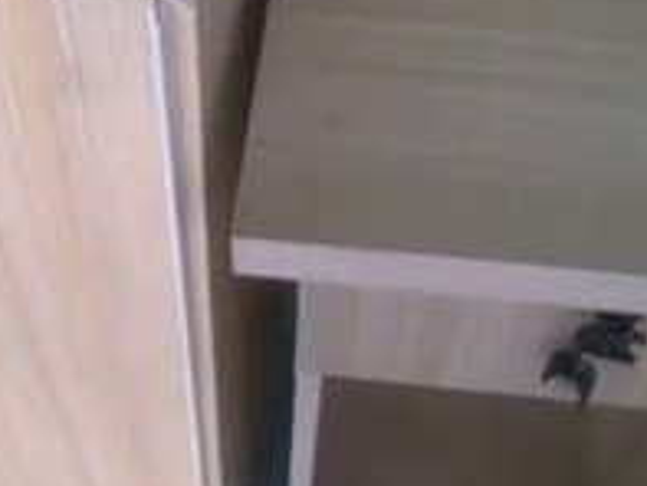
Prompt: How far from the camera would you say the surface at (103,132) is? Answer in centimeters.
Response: About 45.1 cm from the camera.

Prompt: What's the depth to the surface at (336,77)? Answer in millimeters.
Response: Roughly 506 mm from the viewpoint.

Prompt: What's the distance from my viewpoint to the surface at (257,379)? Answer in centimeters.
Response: Its depth is about 86.7 cm.

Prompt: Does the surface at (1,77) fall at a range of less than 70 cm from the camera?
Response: Yes.

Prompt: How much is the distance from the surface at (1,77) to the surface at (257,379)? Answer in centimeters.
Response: About 47.8 cm apart.

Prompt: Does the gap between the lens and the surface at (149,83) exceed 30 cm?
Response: Yes.

